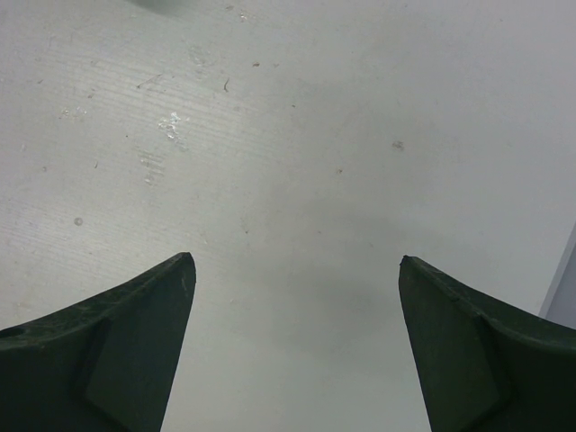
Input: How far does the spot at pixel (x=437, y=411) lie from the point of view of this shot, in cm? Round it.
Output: 11 cm
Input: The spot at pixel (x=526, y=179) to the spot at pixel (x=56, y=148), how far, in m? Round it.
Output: 0.39 m
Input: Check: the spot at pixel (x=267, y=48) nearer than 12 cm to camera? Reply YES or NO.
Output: NO
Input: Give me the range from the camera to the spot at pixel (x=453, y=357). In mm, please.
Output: 96 mm
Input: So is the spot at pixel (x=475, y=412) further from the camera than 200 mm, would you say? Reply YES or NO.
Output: NO
